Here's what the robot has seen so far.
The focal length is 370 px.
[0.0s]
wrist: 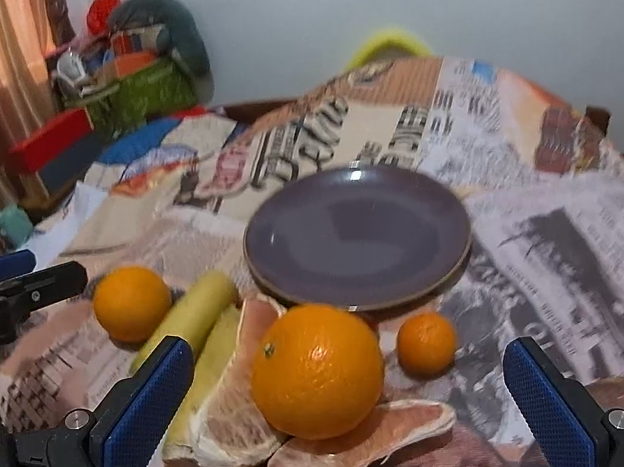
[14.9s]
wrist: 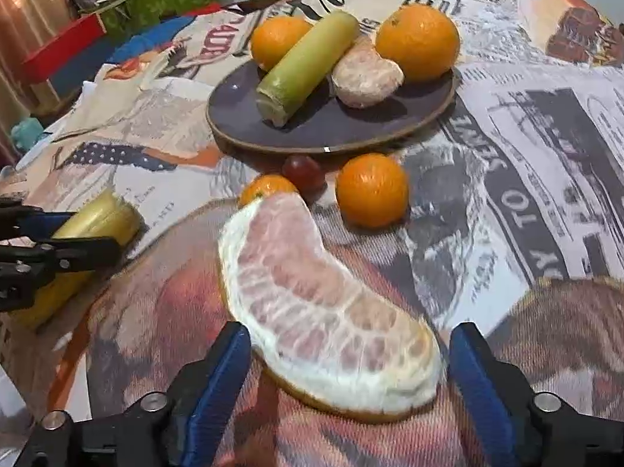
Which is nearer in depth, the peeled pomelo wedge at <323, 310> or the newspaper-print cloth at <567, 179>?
peeled pomelo wedge
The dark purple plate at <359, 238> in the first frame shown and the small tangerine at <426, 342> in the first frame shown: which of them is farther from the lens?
dark purple plate
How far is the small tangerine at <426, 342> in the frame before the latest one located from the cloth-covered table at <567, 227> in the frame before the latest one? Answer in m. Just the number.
0.209
